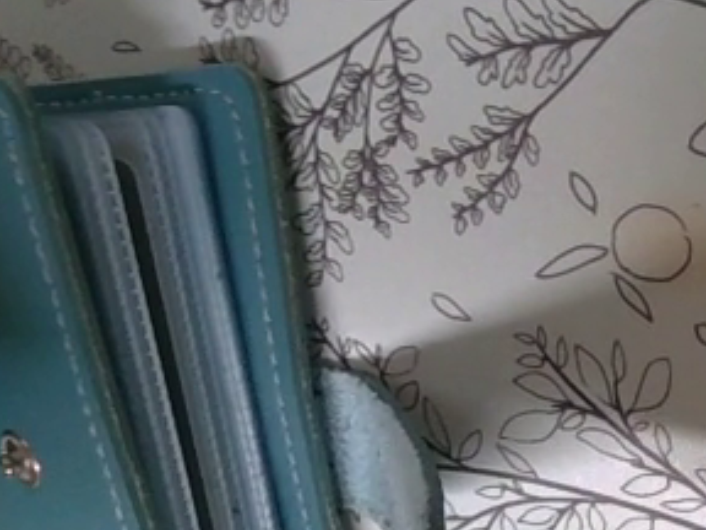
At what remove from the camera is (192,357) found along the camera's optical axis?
0.126m

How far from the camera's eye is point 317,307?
0.132 m

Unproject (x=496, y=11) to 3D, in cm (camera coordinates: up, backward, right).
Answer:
(2.8, -10.5, 1.6)

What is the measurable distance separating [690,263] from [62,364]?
3.03 inches

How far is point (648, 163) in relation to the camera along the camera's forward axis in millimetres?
100

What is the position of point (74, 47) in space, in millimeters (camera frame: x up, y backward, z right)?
(30, -144, -39)

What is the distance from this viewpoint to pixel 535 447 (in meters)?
0.118

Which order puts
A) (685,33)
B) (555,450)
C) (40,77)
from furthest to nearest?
(40,77)
(555,450)
(685,33)

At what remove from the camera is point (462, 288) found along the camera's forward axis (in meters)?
0.117

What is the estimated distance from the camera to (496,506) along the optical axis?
124mm

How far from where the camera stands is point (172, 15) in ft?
0.431

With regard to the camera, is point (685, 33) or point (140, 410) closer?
point (685, 33)

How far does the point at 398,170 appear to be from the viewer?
118 millimetres

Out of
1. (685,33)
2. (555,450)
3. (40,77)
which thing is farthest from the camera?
(40,77)

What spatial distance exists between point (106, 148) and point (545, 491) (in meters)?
0.067

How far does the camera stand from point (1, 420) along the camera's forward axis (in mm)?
141

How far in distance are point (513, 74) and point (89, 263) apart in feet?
0.182

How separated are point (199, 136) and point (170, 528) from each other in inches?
2.04

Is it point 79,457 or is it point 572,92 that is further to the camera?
point 79,457

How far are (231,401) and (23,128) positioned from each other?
0.042 m

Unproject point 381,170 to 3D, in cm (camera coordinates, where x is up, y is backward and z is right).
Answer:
(1.1, -11.9, 0.4)

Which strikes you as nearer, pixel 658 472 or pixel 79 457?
pixel 658 472

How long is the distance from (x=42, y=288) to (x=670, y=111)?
0.250 feet
